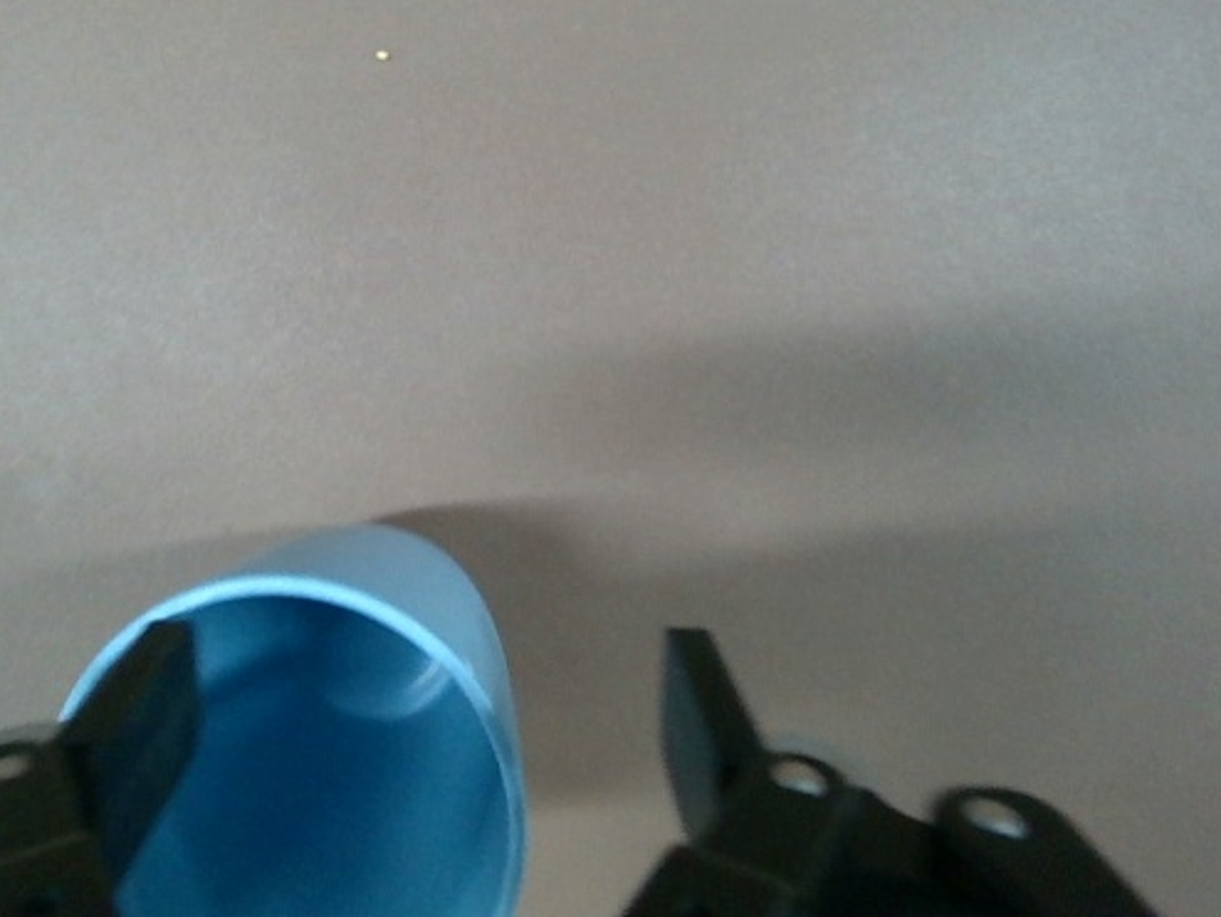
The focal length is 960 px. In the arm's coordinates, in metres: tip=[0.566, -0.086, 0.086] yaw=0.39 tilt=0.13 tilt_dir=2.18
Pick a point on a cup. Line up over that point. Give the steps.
Cup: pixel (312, 779)
Where the gripper would land: (456, 602)
Offset right in the image ≈ -0.034 m
Offset up in the image ≈ -0.039 m
Image right, in the arm's axes = (cos(yaw), sin(yaw)) = (cos(0.39), sin(0.39)) = (0.925, 0.380)
Image up, in the arm's axes = (-sin(yaw), cos(yaw)) = (-0.380, 0.925)
Move = offset right × image right + offset up × image up = -0.034 × (0.925, 0.380) + (-0.039) × (-0.380, 0.925) = (-0.017, -0.049) m
Goal = tip + move = (0.566, -0.086) + (-0.017, -0.049) = (0.549, -0.135) m
Length of the move = √((-0.017)² + (-0.049)²) = 0.052 m
Lined up already (within 0.02 m)? 0.052 ≥ 0.02, so no
